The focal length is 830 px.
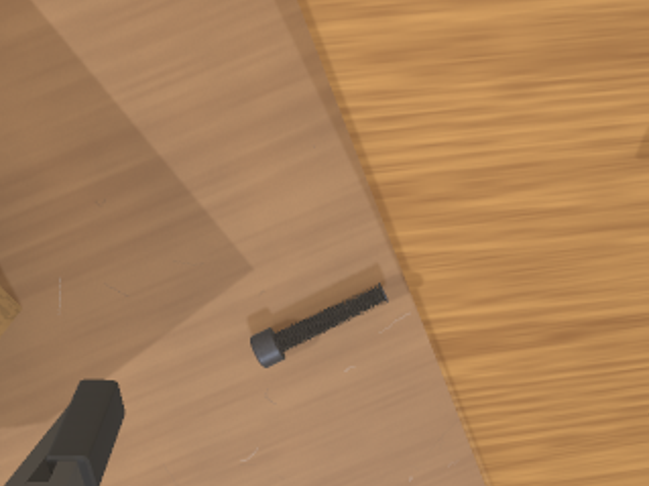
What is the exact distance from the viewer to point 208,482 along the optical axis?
1.011 feet

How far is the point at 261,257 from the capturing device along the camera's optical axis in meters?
0.286

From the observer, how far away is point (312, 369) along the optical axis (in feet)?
0.980

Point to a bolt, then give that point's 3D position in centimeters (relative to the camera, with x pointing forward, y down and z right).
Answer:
(310, 326), at (28.5, 2.9, -0.5)

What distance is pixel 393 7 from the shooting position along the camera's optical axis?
0.270 m

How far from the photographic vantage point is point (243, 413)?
301 millimetres

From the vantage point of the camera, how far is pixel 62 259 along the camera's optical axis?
0.923 feet

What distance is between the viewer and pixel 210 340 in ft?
0.961

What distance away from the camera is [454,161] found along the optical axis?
0.934ft
